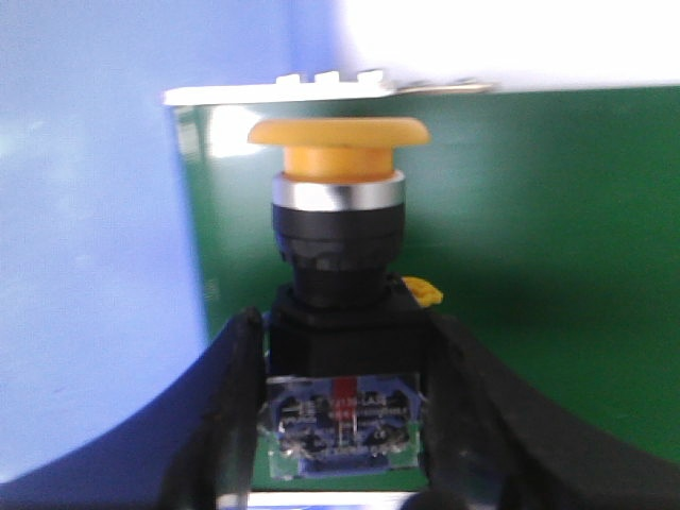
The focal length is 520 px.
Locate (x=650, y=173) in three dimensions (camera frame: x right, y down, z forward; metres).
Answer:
(0.104, -0.019, 0.176)

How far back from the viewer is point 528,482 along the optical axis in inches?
2.80

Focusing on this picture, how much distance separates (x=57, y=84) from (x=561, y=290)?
22.9 centimetres

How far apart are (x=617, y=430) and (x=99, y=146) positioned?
0.245 meters

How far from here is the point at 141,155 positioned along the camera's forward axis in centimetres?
23.8

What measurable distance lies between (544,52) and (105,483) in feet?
0.669

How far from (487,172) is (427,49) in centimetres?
5.9

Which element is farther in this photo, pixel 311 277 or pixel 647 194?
pixel 647 194

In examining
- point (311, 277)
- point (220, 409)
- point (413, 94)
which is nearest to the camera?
point (220, 409)

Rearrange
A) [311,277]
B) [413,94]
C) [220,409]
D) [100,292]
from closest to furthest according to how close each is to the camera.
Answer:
[220,409] → [311,277] → [413,94] → [100,292]

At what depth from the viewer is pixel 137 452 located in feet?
0.228

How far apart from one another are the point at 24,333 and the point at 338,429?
0.202m

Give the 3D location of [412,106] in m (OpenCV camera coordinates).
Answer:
(0.024, -0.042, 0.175)

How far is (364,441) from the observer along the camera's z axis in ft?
0.395

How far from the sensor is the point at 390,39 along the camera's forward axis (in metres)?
0.203

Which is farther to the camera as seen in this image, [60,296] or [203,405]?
[60,296]

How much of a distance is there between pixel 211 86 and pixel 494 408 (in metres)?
0.186

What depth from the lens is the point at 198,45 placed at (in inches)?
8.74

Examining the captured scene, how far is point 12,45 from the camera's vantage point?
0.235 metres

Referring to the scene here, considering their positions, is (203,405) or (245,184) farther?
(245,184)

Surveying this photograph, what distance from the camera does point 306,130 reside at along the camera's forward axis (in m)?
0.104

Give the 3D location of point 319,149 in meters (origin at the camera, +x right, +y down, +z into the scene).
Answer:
(-0.004, -0.017, 0.108)

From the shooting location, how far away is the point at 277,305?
0.118 m
